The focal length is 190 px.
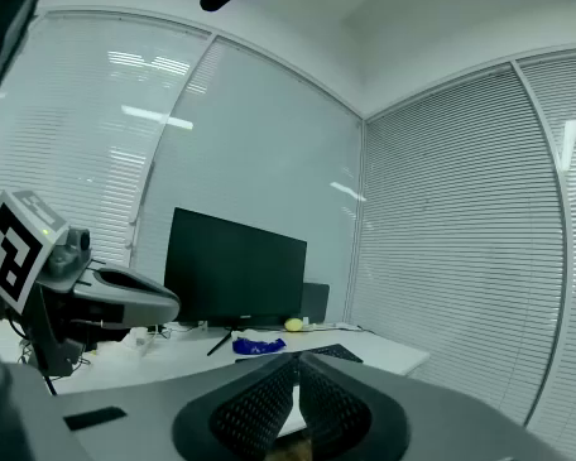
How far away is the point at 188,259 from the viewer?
1.939 ft

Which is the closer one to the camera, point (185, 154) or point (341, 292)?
point (185, 154)

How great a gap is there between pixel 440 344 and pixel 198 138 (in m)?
1.527

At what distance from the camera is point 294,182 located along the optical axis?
1.098 metres

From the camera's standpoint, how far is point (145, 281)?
0.179 meters

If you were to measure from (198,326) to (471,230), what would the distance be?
1.327 m

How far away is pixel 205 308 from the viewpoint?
60.2cm

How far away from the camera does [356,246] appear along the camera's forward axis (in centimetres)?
127.6

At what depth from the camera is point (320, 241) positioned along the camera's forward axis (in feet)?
3.776

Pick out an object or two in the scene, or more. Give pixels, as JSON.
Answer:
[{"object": "keyboard", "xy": [336, 353]}]

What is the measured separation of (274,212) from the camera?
1020 mm

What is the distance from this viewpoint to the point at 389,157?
3.989 ft

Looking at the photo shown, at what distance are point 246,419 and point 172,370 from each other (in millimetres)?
557

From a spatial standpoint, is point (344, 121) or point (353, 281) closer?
point (353, 281)

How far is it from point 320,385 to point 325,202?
1.172m

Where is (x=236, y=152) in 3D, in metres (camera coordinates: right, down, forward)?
(-0.258, -0.401, 0.950)

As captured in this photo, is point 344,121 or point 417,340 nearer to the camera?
point 417,340

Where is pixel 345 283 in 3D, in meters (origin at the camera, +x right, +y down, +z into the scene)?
(0.391, 0.355, 1.225)
